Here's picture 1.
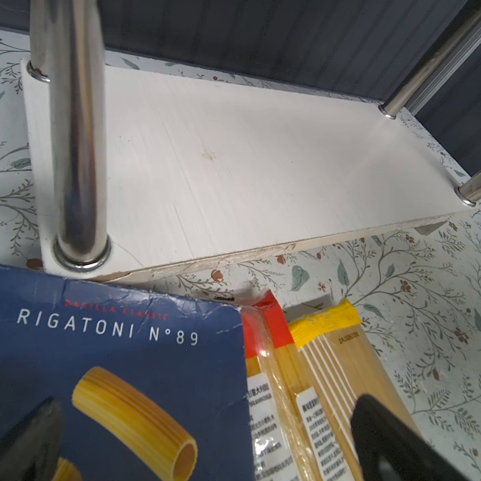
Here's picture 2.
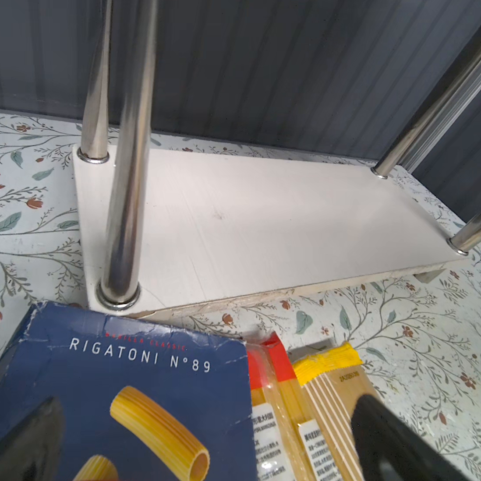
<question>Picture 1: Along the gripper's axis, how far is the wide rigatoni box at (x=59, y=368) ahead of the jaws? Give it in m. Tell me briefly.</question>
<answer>Approx. 0.034 m.</answer>
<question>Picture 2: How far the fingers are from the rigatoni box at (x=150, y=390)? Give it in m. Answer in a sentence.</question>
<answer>Distance is 0.090 m.</answer>
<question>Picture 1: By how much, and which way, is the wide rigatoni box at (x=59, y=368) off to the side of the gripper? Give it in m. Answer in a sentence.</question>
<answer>It comes to 0.065 m to the left.</answer>
